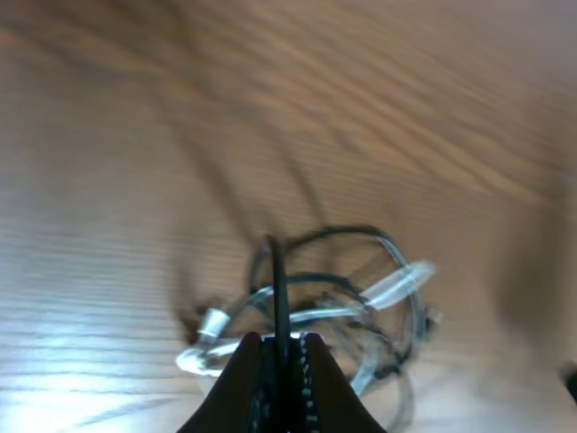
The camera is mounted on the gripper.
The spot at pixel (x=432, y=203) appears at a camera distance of 34 centimeters.
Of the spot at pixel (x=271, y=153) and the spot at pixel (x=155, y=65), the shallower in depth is the spot at pixel (x=155, y=65).
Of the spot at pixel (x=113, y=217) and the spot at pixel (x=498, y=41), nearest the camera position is the spot at pixel (x=113, y=217).
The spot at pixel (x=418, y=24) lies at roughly 30 centimeters from the camera.
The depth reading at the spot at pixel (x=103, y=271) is 21 centimeters.
